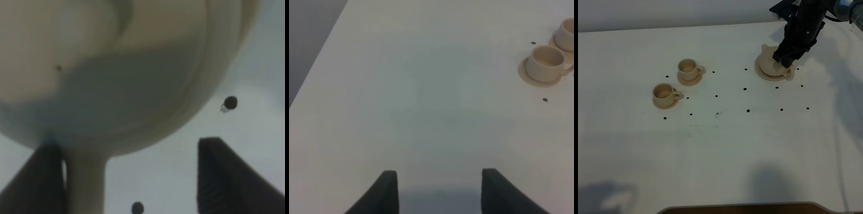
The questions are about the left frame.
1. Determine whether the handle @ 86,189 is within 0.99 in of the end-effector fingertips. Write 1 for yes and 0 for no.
1
